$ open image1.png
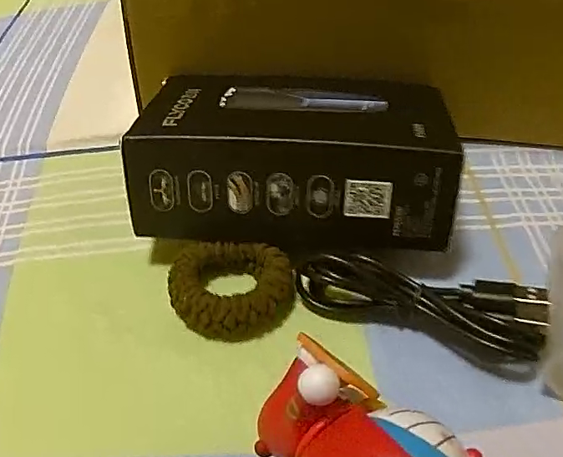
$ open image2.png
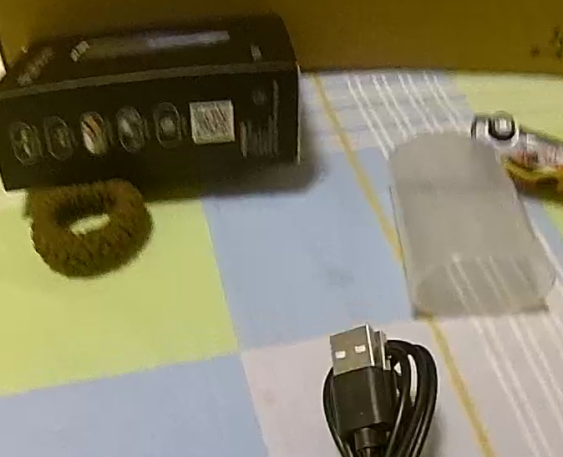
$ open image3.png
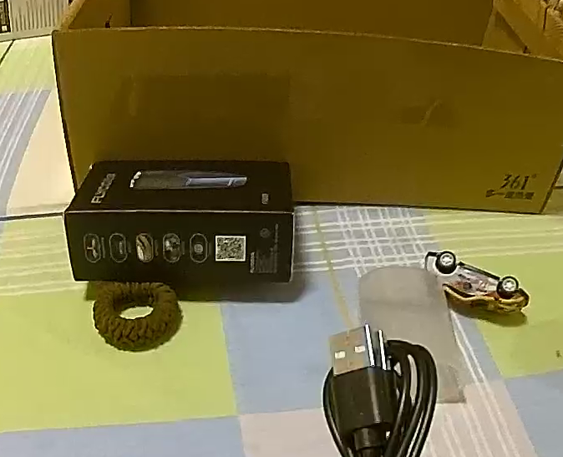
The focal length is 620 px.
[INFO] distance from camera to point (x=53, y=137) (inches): 19
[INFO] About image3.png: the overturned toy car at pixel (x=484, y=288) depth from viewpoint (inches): 14
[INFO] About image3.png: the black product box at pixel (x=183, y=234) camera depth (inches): 13
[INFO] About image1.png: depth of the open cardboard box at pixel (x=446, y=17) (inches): 10
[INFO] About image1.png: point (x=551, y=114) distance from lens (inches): 12
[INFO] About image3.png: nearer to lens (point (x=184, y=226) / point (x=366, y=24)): point (x=184, y=226)
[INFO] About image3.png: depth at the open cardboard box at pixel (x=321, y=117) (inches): 15
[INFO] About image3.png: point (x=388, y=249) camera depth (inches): 16
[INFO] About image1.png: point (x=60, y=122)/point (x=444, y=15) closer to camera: point (x=444, y=15)
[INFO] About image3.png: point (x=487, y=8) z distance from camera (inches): 21
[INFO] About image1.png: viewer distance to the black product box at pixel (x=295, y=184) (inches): 9
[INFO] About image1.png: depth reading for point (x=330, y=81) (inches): 11
